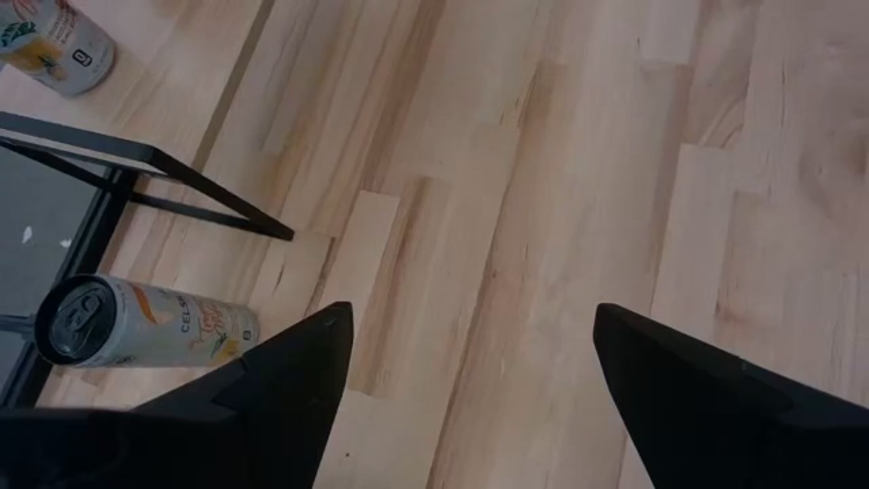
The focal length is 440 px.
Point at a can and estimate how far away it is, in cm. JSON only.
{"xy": [113, 321], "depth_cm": 25.7}
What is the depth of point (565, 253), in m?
0.38
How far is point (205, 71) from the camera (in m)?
0.30
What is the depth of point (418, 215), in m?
0.41
